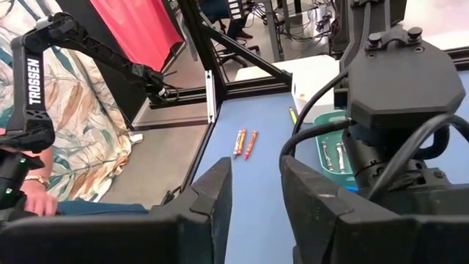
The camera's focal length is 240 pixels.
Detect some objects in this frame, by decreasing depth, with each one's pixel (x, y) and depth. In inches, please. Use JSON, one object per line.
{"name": "red cloth", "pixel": [143, 29], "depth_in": 111.0}
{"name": "leaf print curtain", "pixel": [91, 146], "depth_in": 76.2}

